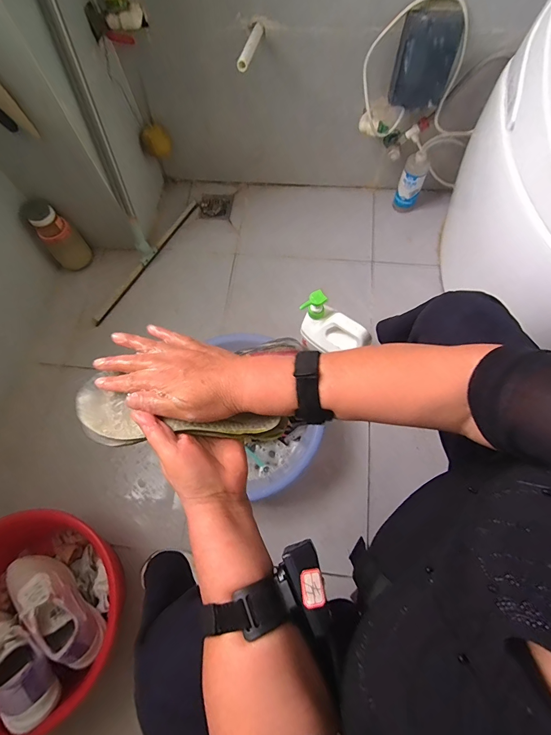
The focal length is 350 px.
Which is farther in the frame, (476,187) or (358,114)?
(358,114)

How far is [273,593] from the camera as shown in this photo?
299 mm

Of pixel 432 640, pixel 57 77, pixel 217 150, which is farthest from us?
pixel 217 150

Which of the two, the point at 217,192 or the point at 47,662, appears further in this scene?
the point at 217,192

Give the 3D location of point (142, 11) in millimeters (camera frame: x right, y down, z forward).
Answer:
(-280, -746, 740)

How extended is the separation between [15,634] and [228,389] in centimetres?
66.2

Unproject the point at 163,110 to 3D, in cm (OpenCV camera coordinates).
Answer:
(-29.9, -68.9, 94.8)

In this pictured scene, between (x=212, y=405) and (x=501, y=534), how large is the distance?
240mm

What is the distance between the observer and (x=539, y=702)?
6.68 inches

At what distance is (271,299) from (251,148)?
1.479 ft

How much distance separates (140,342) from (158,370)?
48mm

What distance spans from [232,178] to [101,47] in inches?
17.75

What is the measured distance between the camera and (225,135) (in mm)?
1008

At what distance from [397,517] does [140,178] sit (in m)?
1.055

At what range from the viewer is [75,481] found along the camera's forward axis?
0.936 m

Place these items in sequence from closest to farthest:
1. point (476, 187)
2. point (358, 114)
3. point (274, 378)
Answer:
1. point (274, 378)
2. point (476, 187)
3. point (358, 114)

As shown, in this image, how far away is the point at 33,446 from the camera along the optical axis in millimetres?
894

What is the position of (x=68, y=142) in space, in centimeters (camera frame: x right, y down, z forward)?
(-43.0, -46.8, 73.5)

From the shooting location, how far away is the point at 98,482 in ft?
2.684

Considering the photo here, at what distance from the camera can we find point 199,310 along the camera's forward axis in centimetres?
97.8

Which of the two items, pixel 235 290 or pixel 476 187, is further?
pixel 235 290

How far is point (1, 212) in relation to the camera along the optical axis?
2.727 ft

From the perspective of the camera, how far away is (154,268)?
102.3 centimetres
